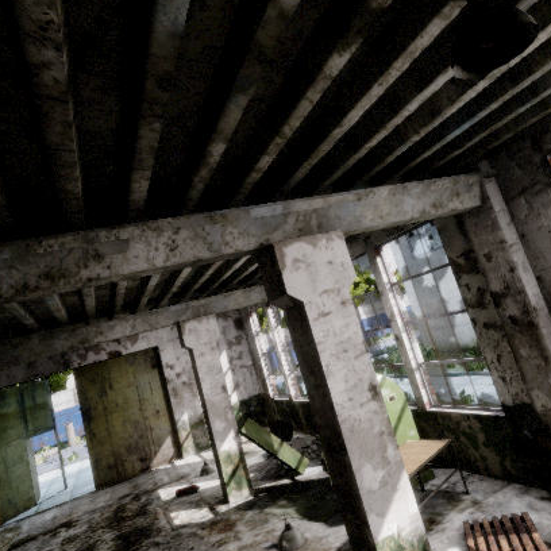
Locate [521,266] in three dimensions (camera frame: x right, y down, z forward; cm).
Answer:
(315, -12, 550)

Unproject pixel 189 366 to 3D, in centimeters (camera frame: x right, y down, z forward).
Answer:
(-308, 324, 1574)

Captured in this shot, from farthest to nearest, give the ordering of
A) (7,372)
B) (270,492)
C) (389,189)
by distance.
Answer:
1. (7,372)
2. (270,492)
3. (389,189)

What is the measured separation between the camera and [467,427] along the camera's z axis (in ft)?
23.6

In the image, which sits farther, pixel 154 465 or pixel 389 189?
pixel 154 465

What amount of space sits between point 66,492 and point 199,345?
33.2ft

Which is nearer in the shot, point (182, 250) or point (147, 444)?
point (182, 250)

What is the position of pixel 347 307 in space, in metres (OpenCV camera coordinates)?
(0.74, 0.32, 4.46)

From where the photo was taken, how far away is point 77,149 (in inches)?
111

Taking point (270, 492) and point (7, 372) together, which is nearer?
point (270, 492)

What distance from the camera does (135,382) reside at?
1525 centimetres

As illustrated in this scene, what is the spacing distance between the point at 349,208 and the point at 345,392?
1969 mm

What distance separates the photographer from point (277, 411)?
598 inches

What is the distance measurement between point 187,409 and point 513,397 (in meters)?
11.6

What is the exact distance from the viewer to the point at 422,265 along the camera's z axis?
845 inches

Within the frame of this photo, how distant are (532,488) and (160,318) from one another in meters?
7.39

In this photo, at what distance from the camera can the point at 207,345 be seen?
9876mm

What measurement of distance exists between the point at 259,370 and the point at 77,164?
1375cm

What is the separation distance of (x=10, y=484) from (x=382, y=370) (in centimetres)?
1512

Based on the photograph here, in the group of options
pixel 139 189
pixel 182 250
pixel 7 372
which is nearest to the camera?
pixel 139 189

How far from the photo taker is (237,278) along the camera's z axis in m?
9.73

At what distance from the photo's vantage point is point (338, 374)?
425 centimetres

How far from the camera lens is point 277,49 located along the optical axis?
253 cm
